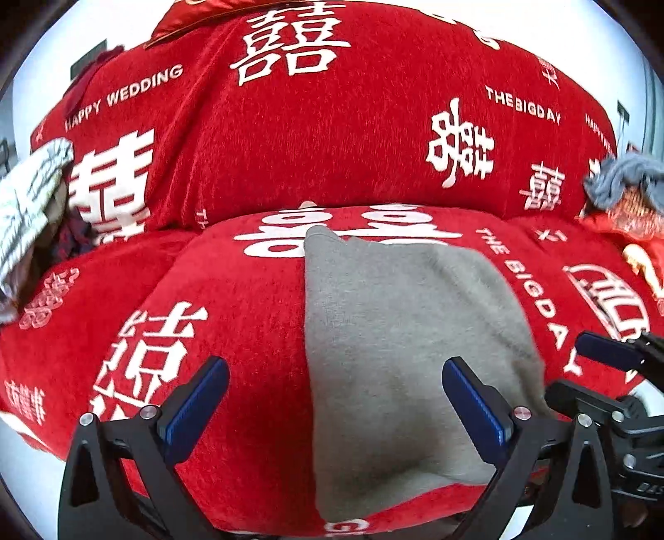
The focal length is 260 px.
(1) Which is at a greater distance from the camera, pixel <207, 106> or pixel <490, 272>?
1) pixel <207, 106> 2) pixel <490, 272>
Solution: 1
(2) From the camera, how far is pixel <487, 106>?
1) 16.8 in 2) 9.0 in
Solution: 1
(3) From where this photo was taken, how far away is pixel <460, 95>?
1) 8.4 in 2) 16.2 in 3) 31.5 in 4) 4.3 in
Solution: 2
(4) How far from the camera would you say pixel <213, 129> is?
1) 11.6 in 2) 16.6 in
Solution: 2
(5) Roughly how far is pixel <186, 139> from pixel <487, 106> in the actual scene?
1) 27.9 in 2) 51.7 in
Solution: 1
(6) Where along the depth axis is pixel <186, 139>, counting from the camera?
1) 16.9 in 2) 27.4 in
Solution: 1
(7) How far from pixel <490, 272> is pixel <340, 101>?
1) 23.6 in 2) 11.3 in 3) 7.8 in 4) 16.3 in
Solution: 4
(8) Please tell me the depth of pixel <340, 101> as seen from the camera.
1) 7.8 in 2) 16.1 in
Solution: 2
